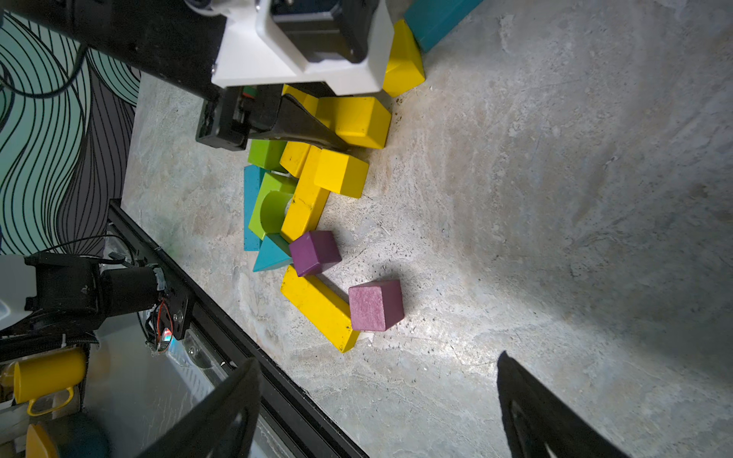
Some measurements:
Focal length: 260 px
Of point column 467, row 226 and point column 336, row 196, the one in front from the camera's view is point column 467, row 226.
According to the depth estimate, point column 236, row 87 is 15 centimetres from the camera.
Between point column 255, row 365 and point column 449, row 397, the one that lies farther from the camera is point column 449, row 397.
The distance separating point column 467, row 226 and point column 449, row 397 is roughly 12 centimetres.
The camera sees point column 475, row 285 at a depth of 18 centimetres.
